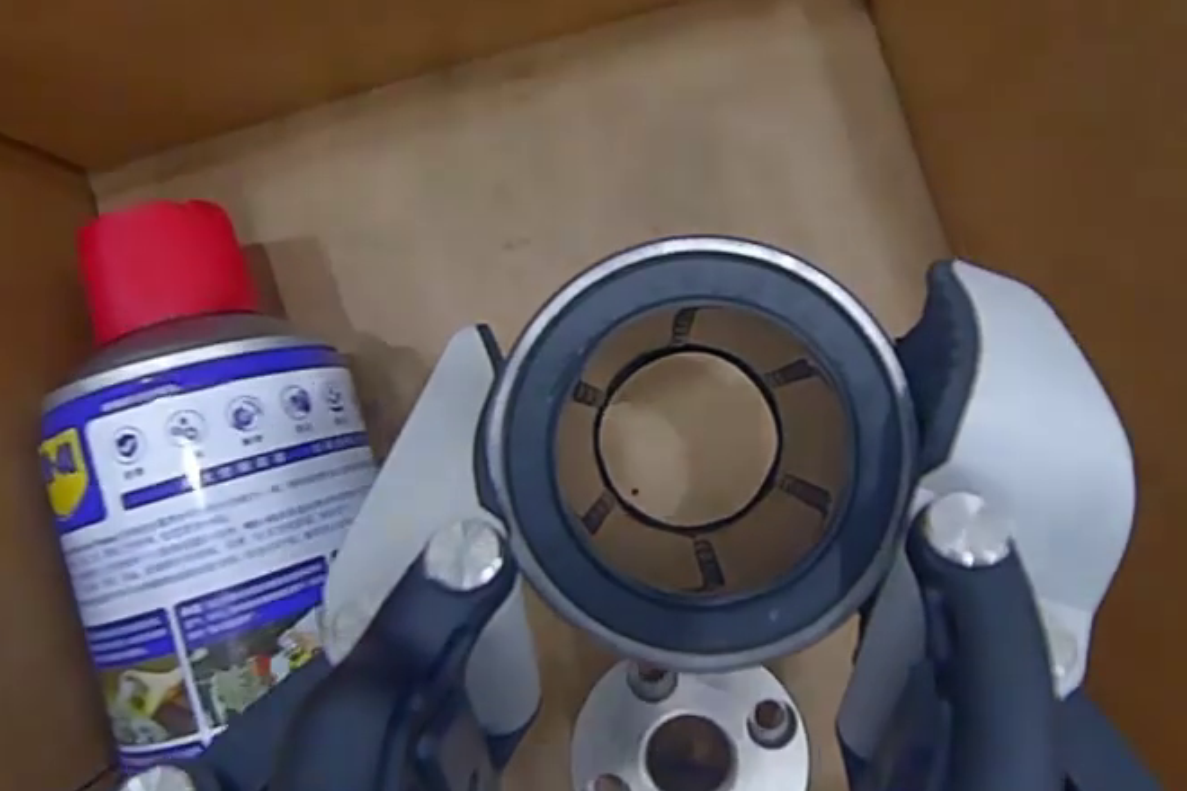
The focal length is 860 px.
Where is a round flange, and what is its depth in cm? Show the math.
Location: (686, 772)
Endpoints: (572, 771), (805, 778)
Apparent size = sqrt((805 - 572)^2 + (778 - 771)^2) = 233 px
Real size ≈ 5.4 cm
Depth = focal length * real size / apparent size = 860 * 5.4 / 233 = 19.9 cm
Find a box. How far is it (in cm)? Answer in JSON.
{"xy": [1171, 141], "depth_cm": 13.0}
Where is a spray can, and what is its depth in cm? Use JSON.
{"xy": [200, 502], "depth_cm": 16.1}
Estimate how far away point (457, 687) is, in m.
0.088
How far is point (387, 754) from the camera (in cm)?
7.5
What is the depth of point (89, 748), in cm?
17.2
